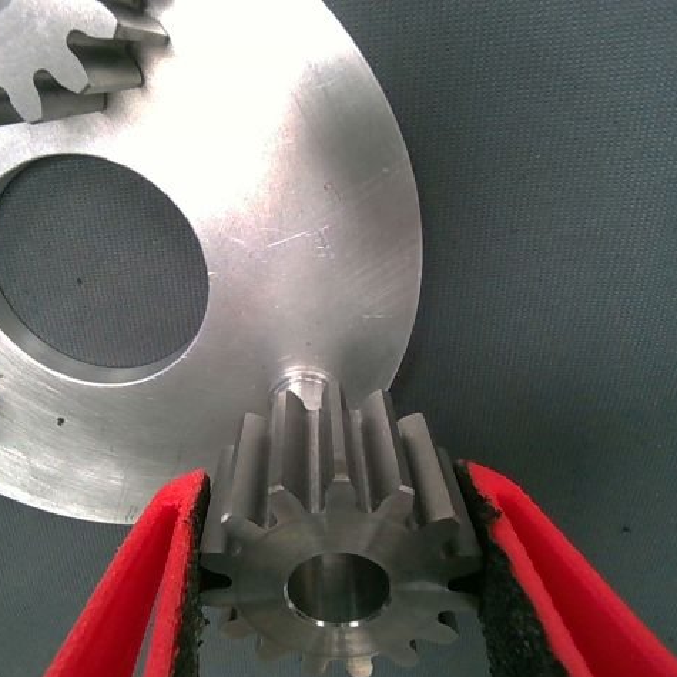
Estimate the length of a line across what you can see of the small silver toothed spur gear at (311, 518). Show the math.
True span ≈ 4.0 cm
Endpoints: (211, 498), (479, 552)
Span in pixels = √((479 - 211)² + (552 - 498)²) = 273 px
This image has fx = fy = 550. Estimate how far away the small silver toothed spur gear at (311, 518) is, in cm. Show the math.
Distance = focal length × true span / span in pixels = 550 × 4.0 / 273 = 8.1 cm
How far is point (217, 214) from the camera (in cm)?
10.7
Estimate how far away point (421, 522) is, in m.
0.076
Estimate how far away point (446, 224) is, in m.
0.112
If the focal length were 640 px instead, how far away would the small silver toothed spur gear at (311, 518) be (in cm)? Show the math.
Distance = focal length × true span / span in pixels = 640 × 4.0 / 273 = 9.4 cm
